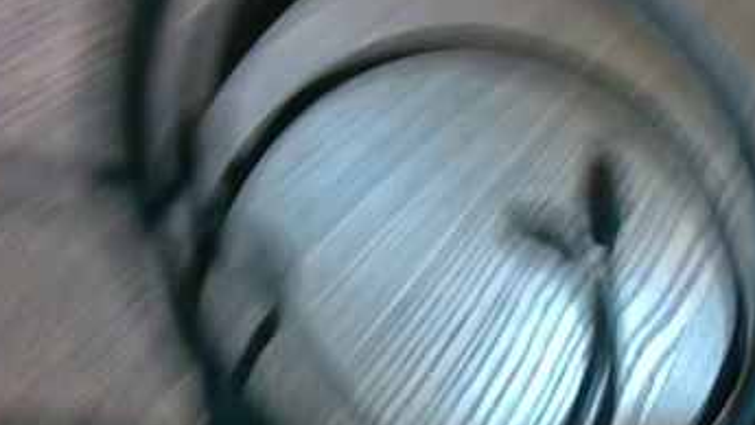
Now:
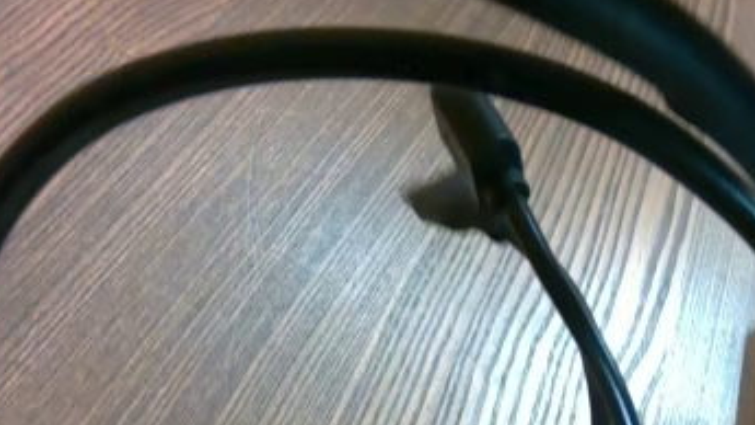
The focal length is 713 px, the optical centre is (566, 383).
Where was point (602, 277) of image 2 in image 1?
[625, 281]
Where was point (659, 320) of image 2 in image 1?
[663, 335]
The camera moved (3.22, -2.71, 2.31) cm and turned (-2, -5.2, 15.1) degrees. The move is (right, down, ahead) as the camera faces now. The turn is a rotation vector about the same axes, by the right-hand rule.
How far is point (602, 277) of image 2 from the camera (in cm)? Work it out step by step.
Same point in image 1: (625, 281)
Lens distortion: small
Corrected for the turn = (625, 281) rotated by (2, 5.2, -15.1) degrees = (658, 234)
Parallax in x = 658 - 602 = 56 px
Pixels from centre = 658 - 566 = 92 px
Depth = (focal length * move right - pixels from centre * move ahead) / parallax = (713 * 3.22 - 92 * 2.31) / 56 = (2295.86 - 212.52) / 56 = 2083.34 / 56 = 37.2 cm
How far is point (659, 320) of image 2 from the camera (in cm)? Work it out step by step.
Same point in image 1: (663, 335)
Lens distortion: small
Corrected for the turn = (663, 335) rotated by (2, 5.2, -15.1) degrees = (710, 277)
Parallax in x = 710 - 659 = 51 px
Pixels from centre = 710 - 566 = 144 px
Depth = (focal length * move right - pixels from centre * move ahead) / parallax = (713 * 3.22 - 144 * 2.31) / 51 = (2295.86 - 332.64) / 51 = 1963.22 / 51 = 38.5 cm
